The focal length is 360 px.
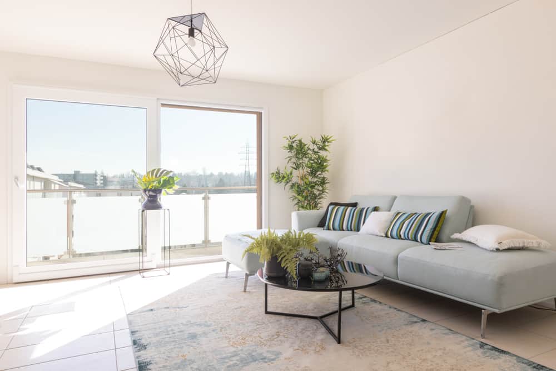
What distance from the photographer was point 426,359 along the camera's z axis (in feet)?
6.82

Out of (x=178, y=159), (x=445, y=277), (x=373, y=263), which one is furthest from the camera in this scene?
(x=178, y=159)

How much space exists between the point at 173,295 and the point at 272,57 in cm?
292

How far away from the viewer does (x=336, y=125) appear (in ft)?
18.4

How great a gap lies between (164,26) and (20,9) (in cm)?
118

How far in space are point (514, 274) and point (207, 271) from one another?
3222mm

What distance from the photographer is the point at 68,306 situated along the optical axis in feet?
10.3

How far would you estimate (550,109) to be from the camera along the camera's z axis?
2.93 m

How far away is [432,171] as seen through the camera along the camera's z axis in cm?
398

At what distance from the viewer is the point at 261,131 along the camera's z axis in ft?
18.2

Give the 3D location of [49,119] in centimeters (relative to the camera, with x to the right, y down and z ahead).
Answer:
(-266, -77, 421)

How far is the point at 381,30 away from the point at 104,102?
3310 mm

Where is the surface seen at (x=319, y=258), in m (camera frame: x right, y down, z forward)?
(0.31, 0.55, 2.69)

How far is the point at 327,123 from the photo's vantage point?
5828 mm

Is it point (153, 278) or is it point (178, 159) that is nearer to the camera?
point (153, 278)

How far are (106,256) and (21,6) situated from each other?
109 inches

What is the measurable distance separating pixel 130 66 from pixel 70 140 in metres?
1.17

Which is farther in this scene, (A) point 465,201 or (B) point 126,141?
(B) point 126,141

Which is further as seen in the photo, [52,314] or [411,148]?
[411,148]

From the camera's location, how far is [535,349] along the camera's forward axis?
86.0 inches

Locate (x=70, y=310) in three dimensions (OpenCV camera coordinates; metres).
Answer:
(-1.74, 1.05, 3.03)

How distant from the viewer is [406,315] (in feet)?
9.15

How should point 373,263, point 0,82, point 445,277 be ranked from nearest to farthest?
1. point 445,277
2. point 373,263
3. point 0,82
